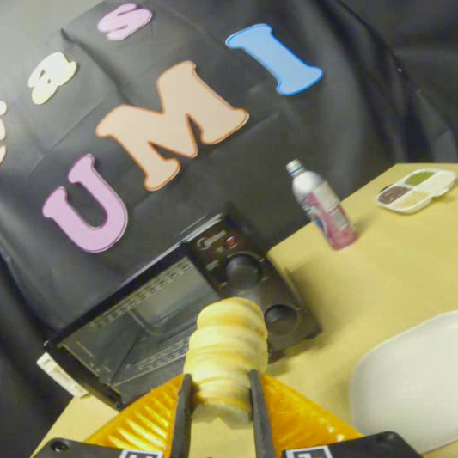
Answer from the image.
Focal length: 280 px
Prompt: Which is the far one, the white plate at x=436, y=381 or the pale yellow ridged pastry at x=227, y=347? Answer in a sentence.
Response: Of the white plate at x=436, y=381 and the pale yellow ridged pastry at x=227, y=347, the one sitting further away is the white plate.

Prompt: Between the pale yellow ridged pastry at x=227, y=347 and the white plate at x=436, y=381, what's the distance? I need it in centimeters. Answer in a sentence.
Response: In the real scene, the pale yellow ridged pastry at x=227, y=347 and the white plate at x=436, y=381 are separated by 19.7 cm, point to point.

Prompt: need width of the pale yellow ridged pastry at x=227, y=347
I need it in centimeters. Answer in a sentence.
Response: The pale yellow ridged pastry at x=227, y=347 is roughly 4.3 cm across.

